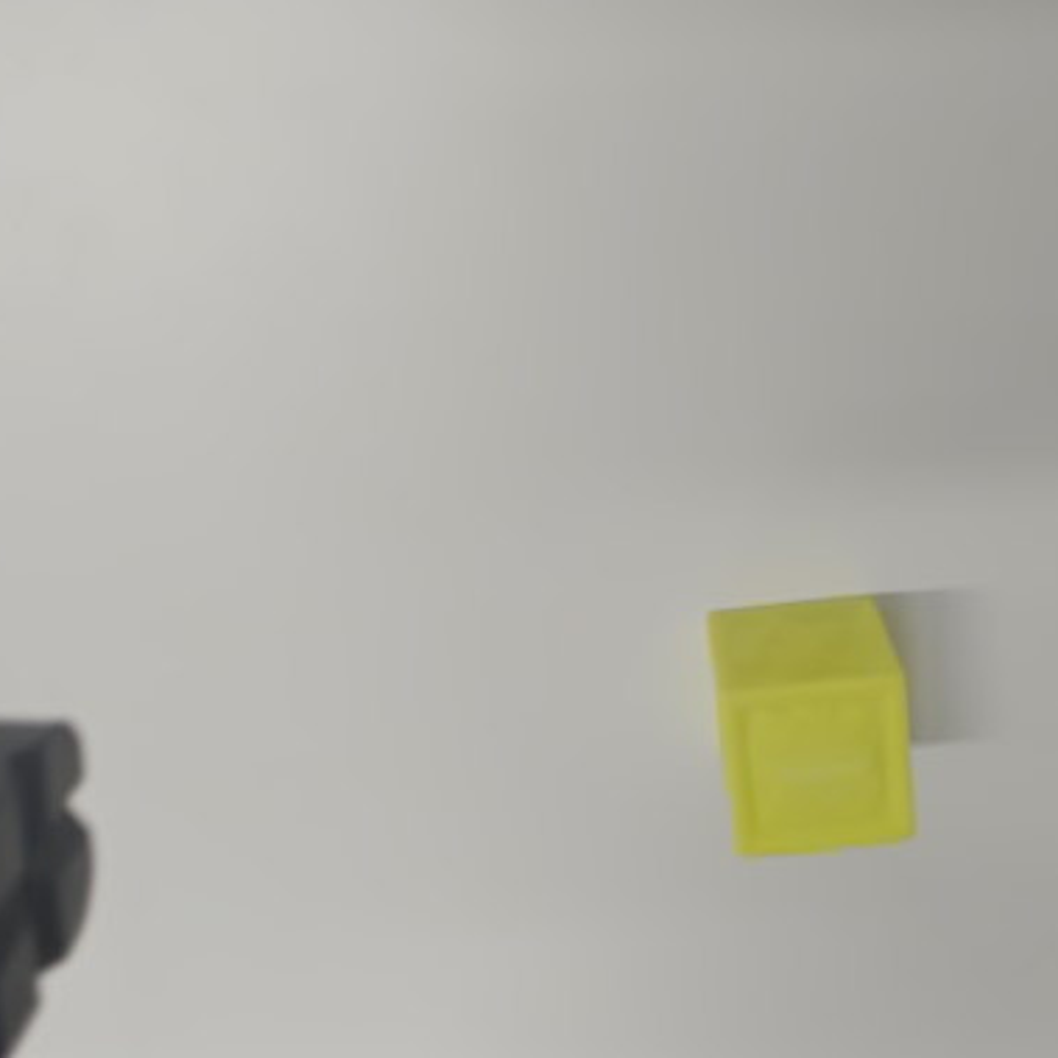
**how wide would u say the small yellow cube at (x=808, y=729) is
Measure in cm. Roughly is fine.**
6 cm

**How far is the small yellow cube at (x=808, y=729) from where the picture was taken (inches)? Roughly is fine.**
16 in

